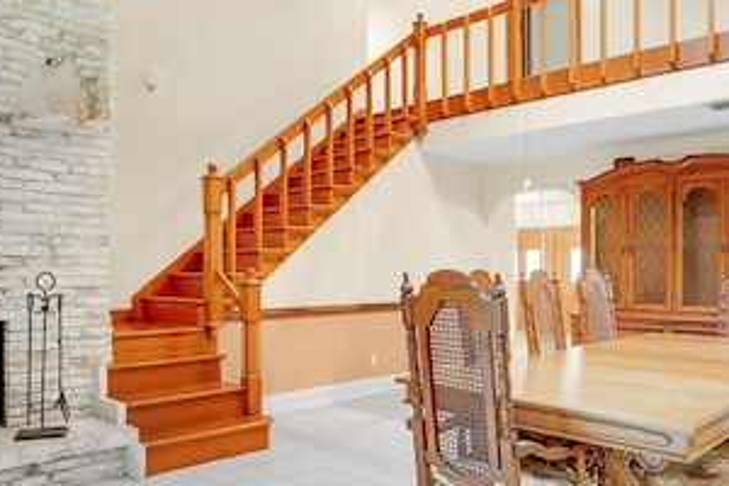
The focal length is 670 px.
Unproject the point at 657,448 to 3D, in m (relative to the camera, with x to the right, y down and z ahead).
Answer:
(0.86, 0.61, 1.97)

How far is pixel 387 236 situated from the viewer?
670cm

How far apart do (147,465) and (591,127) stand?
4.37 m

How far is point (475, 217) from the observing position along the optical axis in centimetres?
770

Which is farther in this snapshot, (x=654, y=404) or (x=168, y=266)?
(x=168, y=266)

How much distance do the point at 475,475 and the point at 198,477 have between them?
2212mm

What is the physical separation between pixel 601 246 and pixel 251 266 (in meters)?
3.51

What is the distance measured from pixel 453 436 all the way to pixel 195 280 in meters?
3.38

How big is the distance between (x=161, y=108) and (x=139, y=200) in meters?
0.80

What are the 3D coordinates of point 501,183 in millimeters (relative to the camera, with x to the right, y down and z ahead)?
(1544, -659, 7685)

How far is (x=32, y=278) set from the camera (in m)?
3.97

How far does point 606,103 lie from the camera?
18.0ft

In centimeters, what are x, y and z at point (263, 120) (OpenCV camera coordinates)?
(-95, -113, 630)

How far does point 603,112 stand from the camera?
5480mm

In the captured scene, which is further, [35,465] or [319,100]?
[319,100]

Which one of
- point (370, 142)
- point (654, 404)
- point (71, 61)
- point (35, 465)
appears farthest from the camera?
point (370, 142)

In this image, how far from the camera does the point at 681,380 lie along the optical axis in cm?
267

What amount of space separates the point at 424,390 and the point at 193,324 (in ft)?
9.82

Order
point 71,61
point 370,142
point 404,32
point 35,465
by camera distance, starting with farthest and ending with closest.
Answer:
point 404,32 > point 370,142 > point 71,61 > point 35,465

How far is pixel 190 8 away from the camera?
5.79 meters

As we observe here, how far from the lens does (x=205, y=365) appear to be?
4666 millimetres

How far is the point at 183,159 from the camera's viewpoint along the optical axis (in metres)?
5.74

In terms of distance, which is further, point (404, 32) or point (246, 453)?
point (404, 32)
